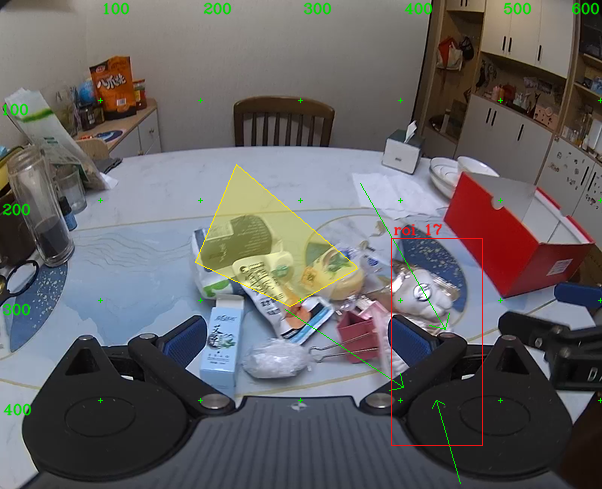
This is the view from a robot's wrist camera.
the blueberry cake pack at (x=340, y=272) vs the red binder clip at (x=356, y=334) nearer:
red binder clip
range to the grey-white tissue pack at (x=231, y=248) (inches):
12.0
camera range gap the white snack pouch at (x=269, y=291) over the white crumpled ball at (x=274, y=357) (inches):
2.7
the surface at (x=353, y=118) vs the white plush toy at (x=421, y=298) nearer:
white plush toy at (x=421, y=298)
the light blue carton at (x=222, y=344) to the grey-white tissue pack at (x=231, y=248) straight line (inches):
4.3
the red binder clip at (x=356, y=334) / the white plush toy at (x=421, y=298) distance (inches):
3.0
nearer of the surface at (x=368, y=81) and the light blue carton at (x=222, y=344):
light blue carton at (x=222, y=344)
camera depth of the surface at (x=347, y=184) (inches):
22.1
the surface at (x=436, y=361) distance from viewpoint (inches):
3.0
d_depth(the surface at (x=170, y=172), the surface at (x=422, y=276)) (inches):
11.1
